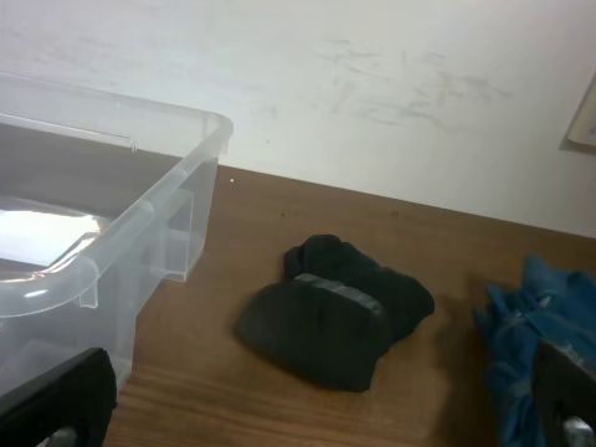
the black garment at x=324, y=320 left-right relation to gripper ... Right.
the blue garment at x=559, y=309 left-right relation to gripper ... Right.
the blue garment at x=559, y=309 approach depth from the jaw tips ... 212 millimetres.
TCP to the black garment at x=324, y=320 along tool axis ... 171 millimetres.
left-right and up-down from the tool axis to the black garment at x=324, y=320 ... Right 13 millimetres, then down 121 millimetres.
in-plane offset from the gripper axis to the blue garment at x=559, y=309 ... Right 217 millimetres, then down 141 millimetres.
